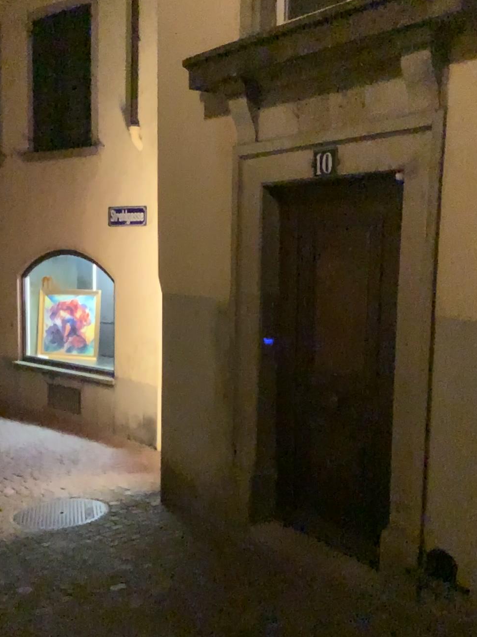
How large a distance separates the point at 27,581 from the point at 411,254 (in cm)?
282

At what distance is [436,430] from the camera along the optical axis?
4.02m

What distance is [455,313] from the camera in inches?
154

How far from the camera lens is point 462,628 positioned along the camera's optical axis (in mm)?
3750

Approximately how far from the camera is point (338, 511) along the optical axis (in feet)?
16.1

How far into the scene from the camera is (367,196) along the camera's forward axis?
457 cm

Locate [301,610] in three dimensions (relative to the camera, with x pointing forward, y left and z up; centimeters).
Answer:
(401, -33, -151)

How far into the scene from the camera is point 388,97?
4.22 m

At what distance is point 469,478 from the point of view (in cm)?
385

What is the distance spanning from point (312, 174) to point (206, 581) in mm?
2475

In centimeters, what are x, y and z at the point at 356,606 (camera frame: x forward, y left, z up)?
(404, -62, -150)

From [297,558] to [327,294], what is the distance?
1633 mm

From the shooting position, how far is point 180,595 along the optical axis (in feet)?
13.9

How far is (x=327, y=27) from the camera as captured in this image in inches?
166

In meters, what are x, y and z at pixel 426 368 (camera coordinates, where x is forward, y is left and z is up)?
(4.09, -0.98, -0.26)
